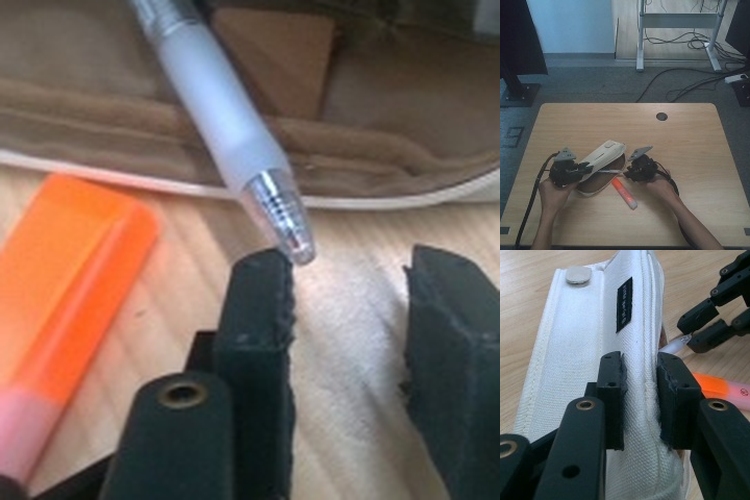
Camera distance of pixel x=446, y=429, in centimeters? Number only.
Answer:
7.5
Please tell me the depth of pixel x=94, y=89 as seen from the camera. I need it in centimeters. Number only.
Answer:
13.1
For pixel x=390, y=493 and pixel x=346, y=9, whose distance to the camera is larger?
Answer:
pixel x=346, y=9
